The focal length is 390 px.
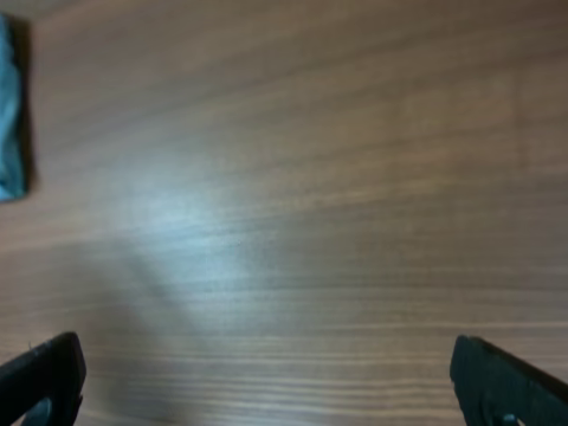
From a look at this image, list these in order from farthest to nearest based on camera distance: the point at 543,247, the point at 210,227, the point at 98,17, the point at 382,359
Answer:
the point at 98,17 → the point at 210,227 → the point at 382,359 → the point at 543,247

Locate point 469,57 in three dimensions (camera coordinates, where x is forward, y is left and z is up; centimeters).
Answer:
(35.9, -17.3, 14.5)

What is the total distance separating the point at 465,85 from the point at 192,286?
13.67 inches

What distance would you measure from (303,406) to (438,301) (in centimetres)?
16.2

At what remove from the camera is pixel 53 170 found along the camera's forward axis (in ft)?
1.798

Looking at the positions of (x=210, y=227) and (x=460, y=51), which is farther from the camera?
(x=210, y=227)

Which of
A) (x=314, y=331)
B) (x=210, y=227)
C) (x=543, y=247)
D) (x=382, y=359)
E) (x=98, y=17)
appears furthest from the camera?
(x=98, y=17)

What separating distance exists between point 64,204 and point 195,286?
25.0 centimetres

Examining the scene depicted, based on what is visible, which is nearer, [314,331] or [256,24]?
[314,331]

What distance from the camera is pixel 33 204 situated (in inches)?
21.84

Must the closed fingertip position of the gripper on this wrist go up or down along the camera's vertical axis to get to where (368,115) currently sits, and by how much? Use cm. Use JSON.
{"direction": "up", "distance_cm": 13.3}

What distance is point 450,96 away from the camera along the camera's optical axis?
36.0 centimetres

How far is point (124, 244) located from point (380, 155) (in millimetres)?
327

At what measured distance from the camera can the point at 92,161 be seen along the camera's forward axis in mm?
521

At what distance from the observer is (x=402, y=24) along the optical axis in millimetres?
386

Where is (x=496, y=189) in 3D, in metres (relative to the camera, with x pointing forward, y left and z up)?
(0.336, -0.184, 0.020)

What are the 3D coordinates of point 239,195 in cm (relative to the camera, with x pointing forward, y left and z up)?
(42.8, 5.0, 1.9)

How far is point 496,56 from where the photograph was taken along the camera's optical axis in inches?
13.77

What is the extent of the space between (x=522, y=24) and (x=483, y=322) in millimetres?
266

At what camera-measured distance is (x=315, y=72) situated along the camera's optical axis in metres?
0.415

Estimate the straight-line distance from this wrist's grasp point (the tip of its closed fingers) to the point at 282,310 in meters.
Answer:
0.303

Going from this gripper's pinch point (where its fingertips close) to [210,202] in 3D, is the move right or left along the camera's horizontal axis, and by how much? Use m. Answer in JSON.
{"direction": "left", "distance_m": 0.083}

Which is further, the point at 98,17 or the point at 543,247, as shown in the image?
the point at 98,17

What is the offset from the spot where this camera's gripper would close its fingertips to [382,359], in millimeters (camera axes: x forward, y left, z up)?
(254, -92, -98)

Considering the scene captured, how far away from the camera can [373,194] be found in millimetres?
374

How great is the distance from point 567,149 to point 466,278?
13.4 centimetres

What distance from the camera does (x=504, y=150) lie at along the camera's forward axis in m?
0.337
